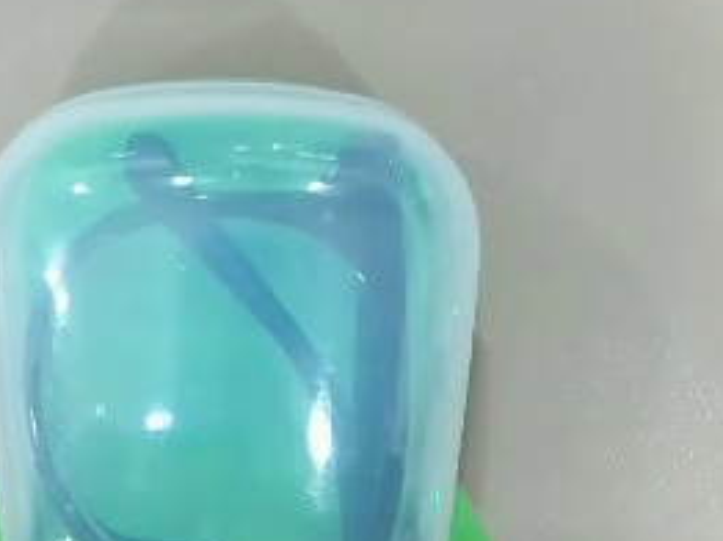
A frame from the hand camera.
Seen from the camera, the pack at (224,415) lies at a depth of 11.2 cm.
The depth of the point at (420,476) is 11.9 cm.
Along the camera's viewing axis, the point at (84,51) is 13.2 cm out.
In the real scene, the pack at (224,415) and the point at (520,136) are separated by 6.1 cm, point to point.
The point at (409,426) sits 11.7 cm from the camera.
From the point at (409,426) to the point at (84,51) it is 6.8 cm.
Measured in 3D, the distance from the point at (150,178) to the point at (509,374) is 7.1 cm.
